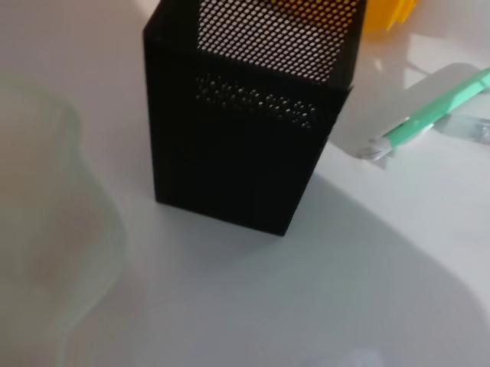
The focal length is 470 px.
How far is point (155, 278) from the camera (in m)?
0.226
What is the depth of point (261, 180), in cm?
20.6
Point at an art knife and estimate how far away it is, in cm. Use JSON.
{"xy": [436, 114], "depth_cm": 28.4}
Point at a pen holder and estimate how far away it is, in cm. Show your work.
Location: (253, 114)
Endpoints: (149, 118), (337, 118)
Size in the image = 337 - 149 = 188 px
Physical size ≈ 7.5 cm
Depth = focal length * physical size / size in the image = 470 * 7.5 / 188 = 18.8 cm
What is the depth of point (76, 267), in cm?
20.6
